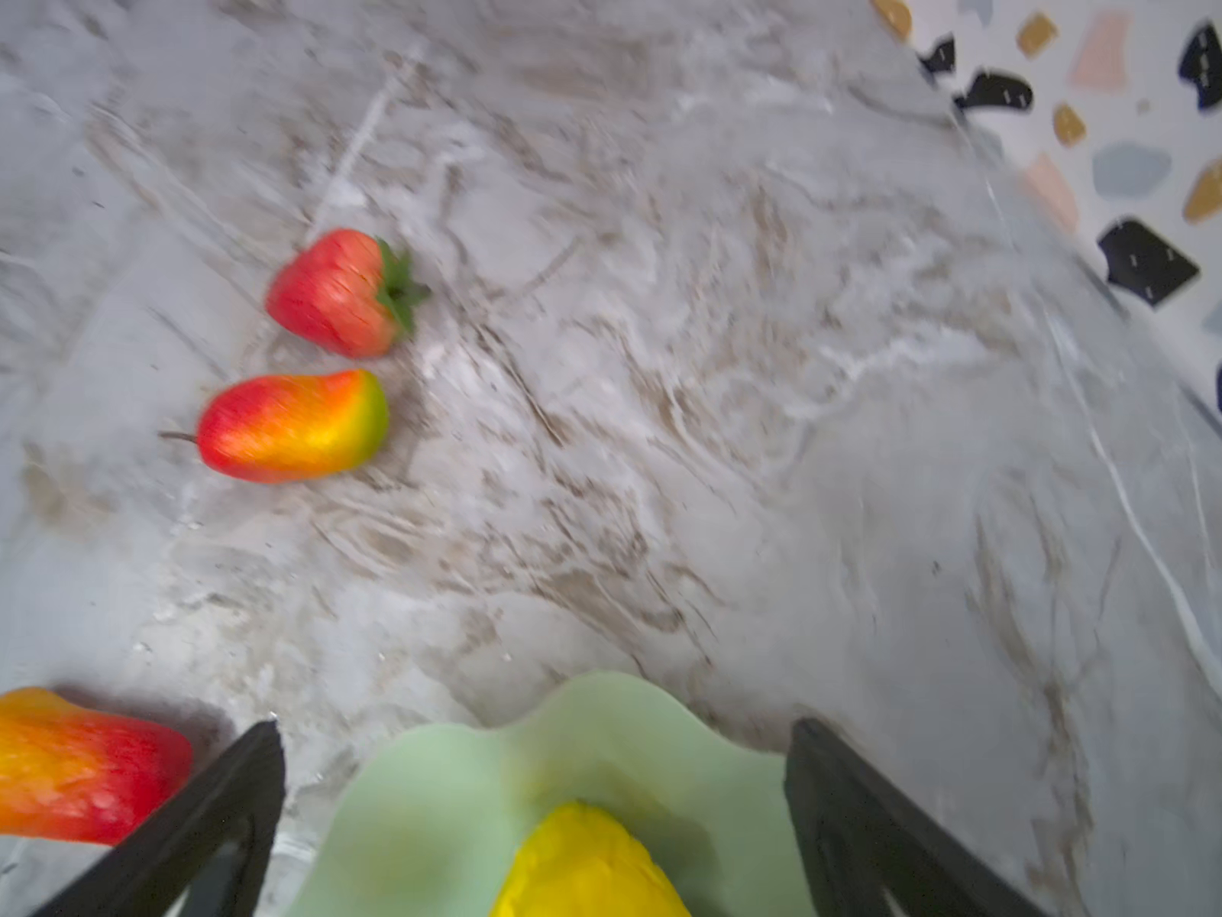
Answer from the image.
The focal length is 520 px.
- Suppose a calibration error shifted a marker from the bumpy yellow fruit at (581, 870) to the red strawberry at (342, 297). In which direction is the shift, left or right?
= left
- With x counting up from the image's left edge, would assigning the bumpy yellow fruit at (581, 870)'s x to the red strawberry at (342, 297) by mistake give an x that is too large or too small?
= too large
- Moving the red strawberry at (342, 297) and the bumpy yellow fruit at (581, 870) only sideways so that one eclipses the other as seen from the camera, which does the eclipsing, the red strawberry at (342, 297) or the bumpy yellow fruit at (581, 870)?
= the bumpy yellow fruit
